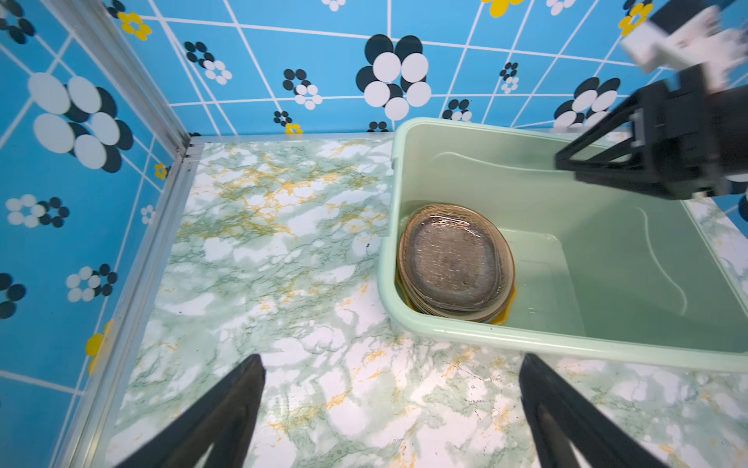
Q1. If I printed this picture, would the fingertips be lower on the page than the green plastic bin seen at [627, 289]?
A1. Yes.

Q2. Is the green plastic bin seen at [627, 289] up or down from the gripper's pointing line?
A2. The gripper should go down.

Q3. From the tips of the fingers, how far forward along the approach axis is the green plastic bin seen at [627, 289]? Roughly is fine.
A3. It's 21 centimeters.

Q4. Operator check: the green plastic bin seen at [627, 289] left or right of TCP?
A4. I'd say right.

